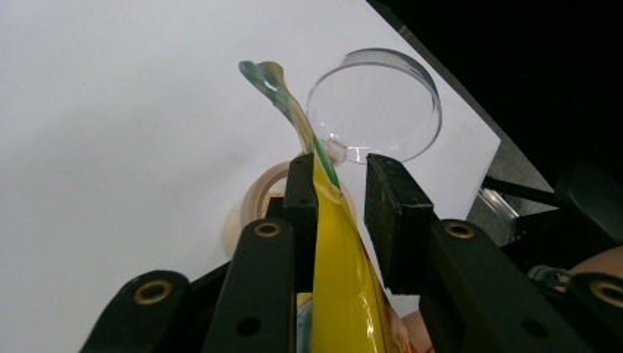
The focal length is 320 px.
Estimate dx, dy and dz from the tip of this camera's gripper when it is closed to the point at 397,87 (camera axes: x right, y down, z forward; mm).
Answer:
(37, -50, 61)

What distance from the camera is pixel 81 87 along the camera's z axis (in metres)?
0.27

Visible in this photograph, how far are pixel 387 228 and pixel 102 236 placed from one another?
240mm

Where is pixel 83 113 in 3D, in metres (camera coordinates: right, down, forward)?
(-0.189, -0.052, 0.261)

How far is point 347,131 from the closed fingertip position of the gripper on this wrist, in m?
0.10

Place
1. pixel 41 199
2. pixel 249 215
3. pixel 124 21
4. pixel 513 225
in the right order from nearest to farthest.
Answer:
1. pixel 249 215
2. pixel 41 199
3. pixel 124 21
4. pixel 513 225

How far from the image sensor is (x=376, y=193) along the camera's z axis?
0.321 feet

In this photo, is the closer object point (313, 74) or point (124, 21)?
point (124, 21)

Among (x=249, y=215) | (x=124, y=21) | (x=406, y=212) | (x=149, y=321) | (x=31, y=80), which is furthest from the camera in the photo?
(x=124, y=21)

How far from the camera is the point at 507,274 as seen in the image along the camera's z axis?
0.199 ft

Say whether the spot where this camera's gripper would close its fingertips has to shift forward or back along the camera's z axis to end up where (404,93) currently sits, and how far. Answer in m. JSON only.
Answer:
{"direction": "forward", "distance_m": 0.062}

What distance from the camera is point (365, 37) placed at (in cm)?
42.1

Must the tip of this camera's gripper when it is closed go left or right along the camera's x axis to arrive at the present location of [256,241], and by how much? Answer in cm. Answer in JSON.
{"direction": "left", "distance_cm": 2.2}

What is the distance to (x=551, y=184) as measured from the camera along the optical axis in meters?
1.30

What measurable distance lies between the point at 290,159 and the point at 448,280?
267mm

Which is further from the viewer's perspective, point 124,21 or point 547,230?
point 547,230

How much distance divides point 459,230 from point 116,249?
253 mm

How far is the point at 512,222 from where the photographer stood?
1365 millimetres

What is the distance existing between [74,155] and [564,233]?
0.51m

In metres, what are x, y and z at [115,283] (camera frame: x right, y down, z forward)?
(-0.147, 0.079, 0.237)

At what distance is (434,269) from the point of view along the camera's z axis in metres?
0.08

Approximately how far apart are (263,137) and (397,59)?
0.18 meters

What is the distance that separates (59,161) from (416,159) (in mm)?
356

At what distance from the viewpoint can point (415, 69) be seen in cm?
16.2

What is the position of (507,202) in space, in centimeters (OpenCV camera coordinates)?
(85.6, 11.1, 138.4)

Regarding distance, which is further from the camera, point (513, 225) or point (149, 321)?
point (513, 225)

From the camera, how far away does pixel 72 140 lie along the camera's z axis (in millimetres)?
252
